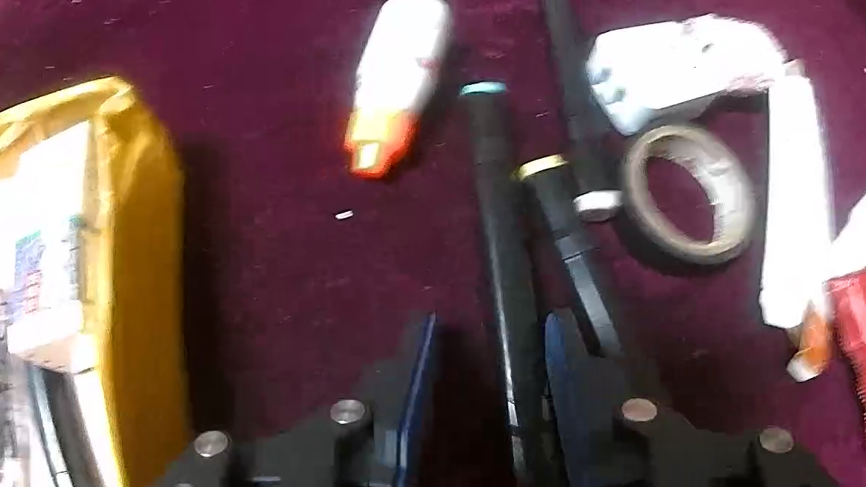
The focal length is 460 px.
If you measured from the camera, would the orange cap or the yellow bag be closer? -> the yellow bag
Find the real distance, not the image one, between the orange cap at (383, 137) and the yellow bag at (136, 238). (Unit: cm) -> around 7.8 cm
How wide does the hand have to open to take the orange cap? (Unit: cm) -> around 2.1 cm
